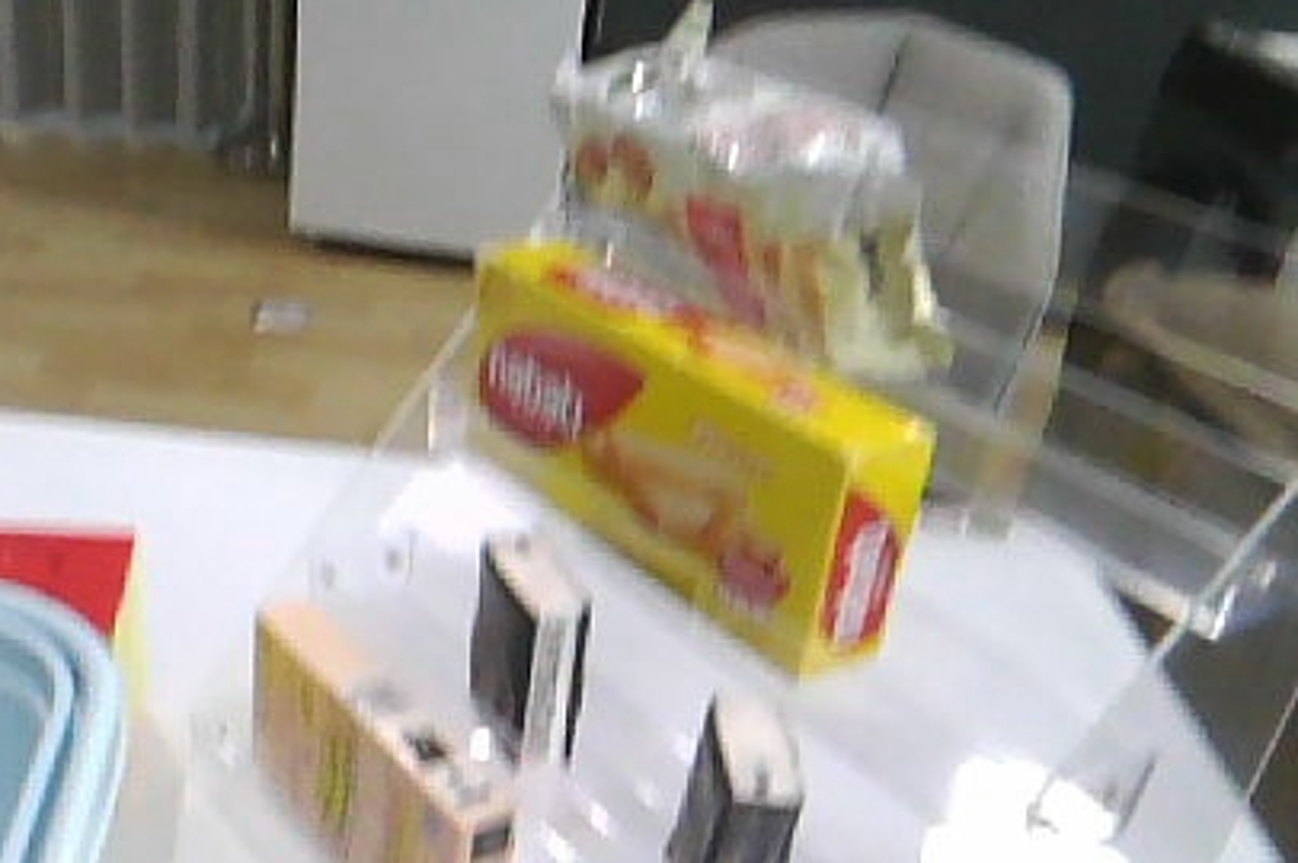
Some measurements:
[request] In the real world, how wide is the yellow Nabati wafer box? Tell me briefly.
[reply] 87mm wide.
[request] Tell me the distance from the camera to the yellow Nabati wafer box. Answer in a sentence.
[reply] That's 491mm.
